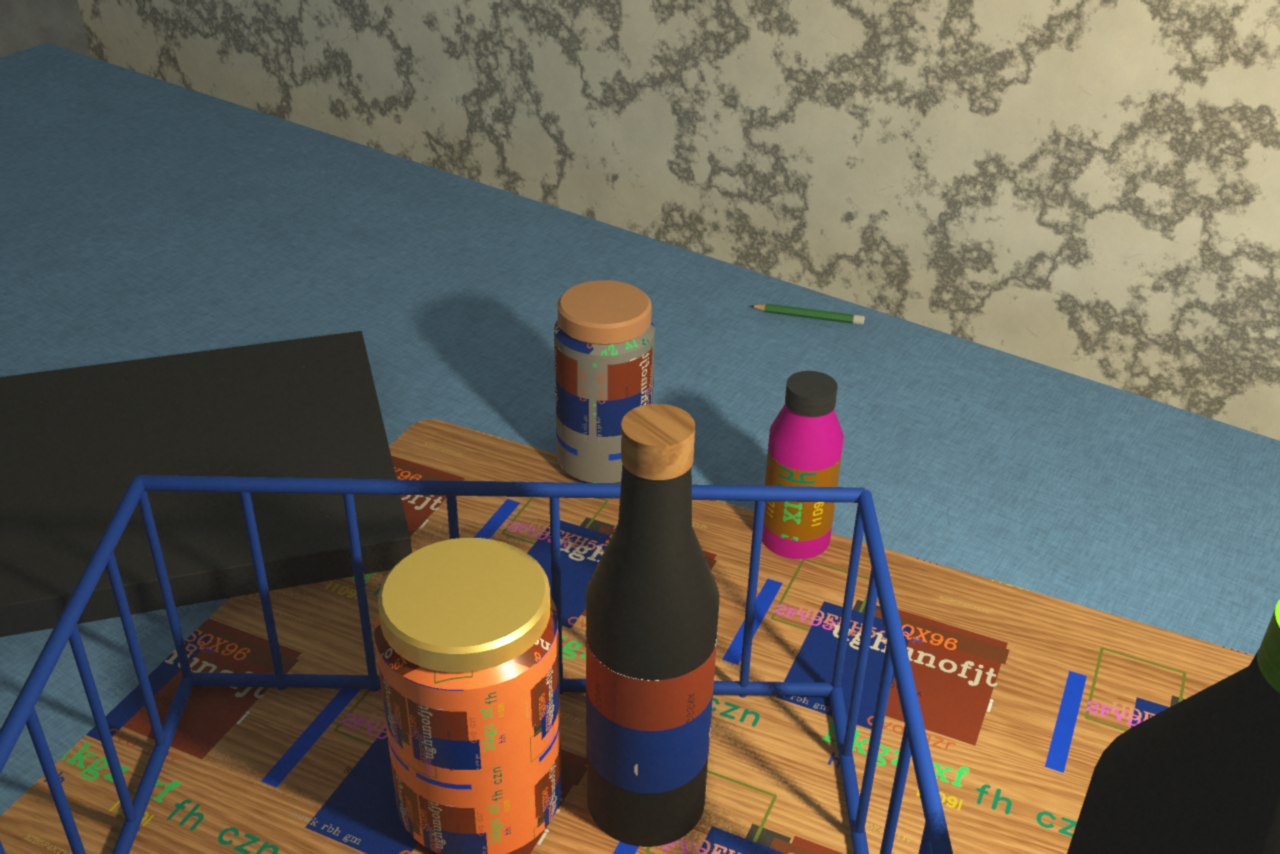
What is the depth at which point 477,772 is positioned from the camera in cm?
59.5

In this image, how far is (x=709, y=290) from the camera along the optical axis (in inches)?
43.39

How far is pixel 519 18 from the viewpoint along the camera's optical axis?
1.22 m

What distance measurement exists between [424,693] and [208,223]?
2.445 ft

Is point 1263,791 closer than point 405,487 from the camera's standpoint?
Yes

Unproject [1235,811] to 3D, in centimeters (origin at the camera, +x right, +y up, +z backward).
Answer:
(15.4, -9.9, -34.1)

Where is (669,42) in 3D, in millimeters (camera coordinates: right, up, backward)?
(26, 333, -1143)

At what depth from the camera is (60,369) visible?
3.087 ft

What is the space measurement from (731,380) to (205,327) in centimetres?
41.6

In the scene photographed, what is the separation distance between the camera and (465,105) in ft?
4.31

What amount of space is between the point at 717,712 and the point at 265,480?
0.27m

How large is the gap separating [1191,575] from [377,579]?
501 mm

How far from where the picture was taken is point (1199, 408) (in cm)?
102.7

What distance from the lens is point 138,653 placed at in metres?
0.64

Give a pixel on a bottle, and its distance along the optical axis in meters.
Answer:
(803,463), 0.781 meters

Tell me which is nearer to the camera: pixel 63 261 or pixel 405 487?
pixel 405 487

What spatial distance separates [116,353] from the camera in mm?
1004

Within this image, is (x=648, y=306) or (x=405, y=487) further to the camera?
(x=648, y=306)
